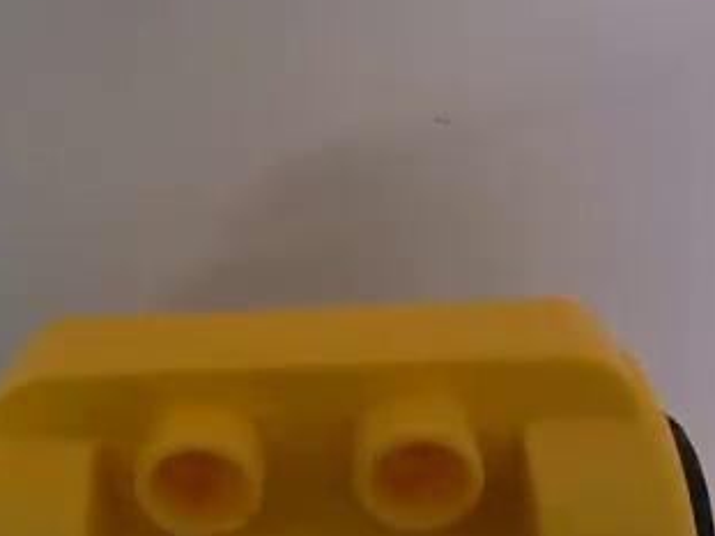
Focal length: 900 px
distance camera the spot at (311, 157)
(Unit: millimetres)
Roughly 101 millimetres.

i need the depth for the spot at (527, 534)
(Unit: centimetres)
6.4 centimetres, roughly.

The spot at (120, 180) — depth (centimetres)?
Approximately 9.6 centimetres.

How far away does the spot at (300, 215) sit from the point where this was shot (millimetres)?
Around 103 millimetres.

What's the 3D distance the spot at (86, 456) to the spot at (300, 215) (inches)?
Around 1.8 inches.

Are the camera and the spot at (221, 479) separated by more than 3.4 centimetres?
Yes

